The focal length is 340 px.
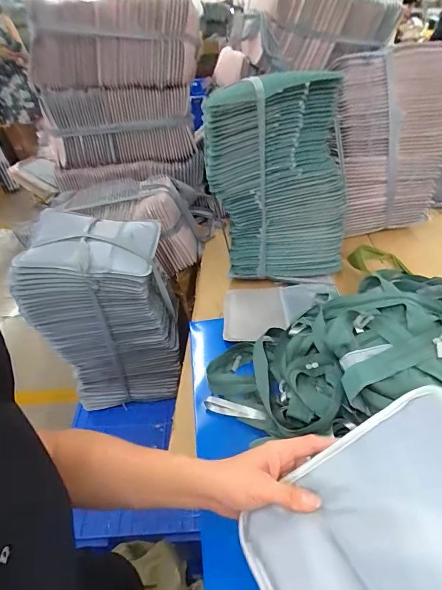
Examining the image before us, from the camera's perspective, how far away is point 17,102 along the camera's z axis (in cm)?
228.5

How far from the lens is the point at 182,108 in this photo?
3.881 feet

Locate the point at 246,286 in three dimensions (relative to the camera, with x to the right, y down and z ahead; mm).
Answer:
(70, -24, 939)

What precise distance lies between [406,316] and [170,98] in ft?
3.22

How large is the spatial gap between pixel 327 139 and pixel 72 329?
73.7 cm

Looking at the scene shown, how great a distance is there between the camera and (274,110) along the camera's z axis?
72.1 centimetres

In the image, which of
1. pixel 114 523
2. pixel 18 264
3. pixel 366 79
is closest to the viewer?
pixel 18 264

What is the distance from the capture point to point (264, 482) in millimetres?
376

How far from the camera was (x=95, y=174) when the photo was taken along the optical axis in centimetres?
112.8

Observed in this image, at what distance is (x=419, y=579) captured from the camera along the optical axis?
310 millimetres

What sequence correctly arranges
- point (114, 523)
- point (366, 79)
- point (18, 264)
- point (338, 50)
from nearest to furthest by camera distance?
point (18, 264) → point (114, 523) → point (366, 79) → point (338, 50)

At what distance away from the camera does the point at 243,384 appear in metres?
0.64

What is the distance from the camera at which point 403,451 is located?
0.38 m

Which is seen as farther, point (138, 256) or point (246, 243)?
point (246, 243)

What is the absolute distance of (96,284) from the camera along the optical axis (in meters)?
0.73

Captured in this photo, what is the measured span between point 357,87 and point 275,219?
40.5cm

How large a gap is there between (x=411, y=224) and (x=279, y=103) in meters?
0.60

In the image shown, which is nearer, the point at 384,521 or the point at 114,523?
the point at 384,521

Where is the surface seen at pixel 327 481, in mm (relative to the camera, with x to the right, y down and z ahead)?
(116, 203, 375)

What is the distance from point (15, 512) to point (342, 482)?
31.7 cm

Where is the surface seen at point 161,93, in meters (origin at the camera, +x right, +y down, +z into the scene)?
(-0.188, -0.633, 1.078)

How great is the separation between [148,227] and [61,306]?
0.880ft

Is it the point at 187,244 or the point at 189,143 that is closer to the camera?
the point at 187,244
